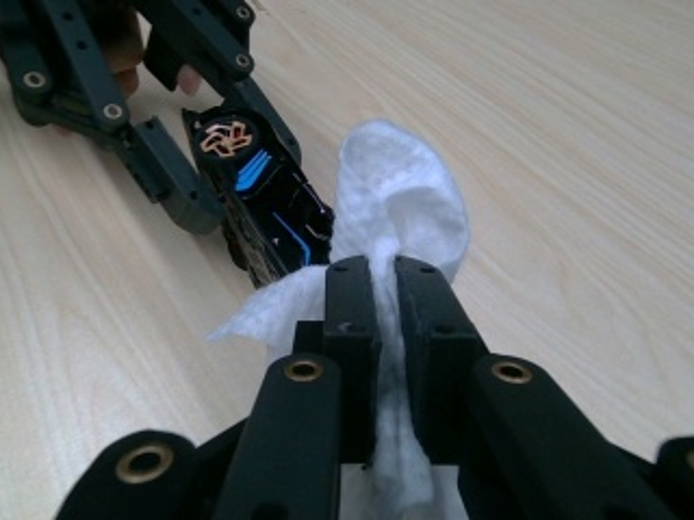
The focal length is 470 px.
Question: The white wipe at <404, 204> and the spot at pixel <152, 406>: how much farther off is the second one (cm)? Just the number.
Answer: 4.9

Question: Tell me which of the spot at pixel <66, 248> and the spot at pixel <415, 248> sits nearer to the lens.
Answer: spot at pixel <415, 248>

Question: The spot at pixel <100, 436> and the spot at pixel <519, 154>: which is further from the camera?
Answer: spot at pixel <519, 154>

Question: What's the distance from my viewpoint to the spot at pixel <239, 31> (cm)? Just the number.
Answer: 18.9

